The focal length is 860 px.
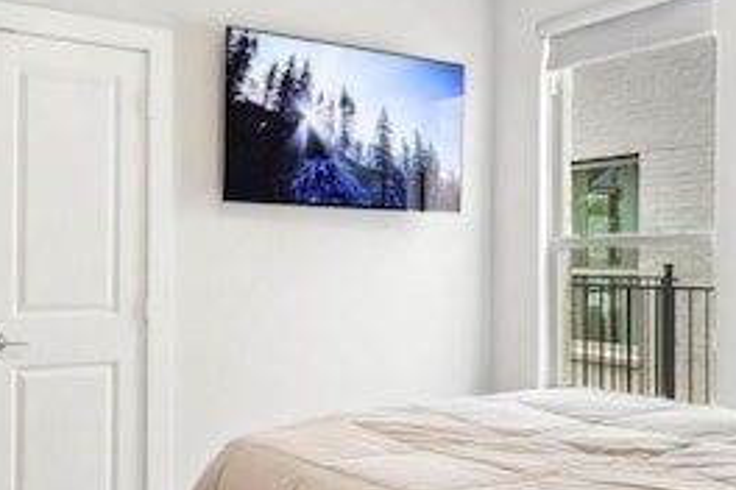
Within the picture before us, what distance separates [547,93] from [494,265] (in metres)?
0.93

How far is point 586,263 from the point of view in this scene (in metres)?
4.35

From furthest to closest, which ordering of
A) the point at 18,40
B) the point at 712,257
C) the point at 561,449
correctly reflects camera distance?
1. the point at 712,257
2. the point at 18,40
3. the point at 561,449

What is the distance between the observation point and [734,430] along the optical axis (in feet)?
7.64

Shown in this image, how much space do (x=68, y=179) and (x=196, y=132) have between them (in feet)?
1.97

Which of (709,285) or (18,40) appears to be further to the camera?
(709,285)

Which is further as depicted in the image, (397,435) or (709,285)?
(709,285)

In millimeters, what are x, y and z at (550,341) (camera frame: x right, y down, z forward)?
(898, 482, 4392)

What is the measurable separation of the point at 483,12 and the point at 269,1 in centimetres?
134

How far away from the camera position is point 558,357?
4371 mm

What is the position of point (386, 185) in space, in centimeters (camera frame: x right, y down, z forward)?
(7, -29, 412)

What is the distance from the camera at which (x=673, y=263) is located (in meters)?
3.99

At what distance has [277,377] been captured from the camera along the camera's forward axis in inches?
151

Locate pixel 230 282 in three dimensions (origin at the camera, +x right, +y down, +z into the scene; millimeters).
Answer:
(-611, 163, 3689)

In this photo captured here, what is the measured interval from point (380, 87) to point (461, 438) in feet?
7.57

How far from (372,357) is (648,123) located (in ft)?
5.56

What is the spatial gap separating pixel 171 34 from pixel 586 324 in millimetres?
2440

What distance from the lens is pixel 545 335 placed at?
438 centimetres

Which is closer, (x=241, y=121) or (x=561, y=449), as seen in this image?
(x=561, y=449)

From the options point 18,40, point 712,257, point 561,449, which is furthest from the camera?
point 712,257

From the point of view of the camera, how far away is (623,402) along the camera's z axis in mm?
2668

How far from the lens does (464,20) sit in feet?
14.9

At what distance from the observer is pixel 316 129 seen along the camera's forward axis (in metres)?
3.87
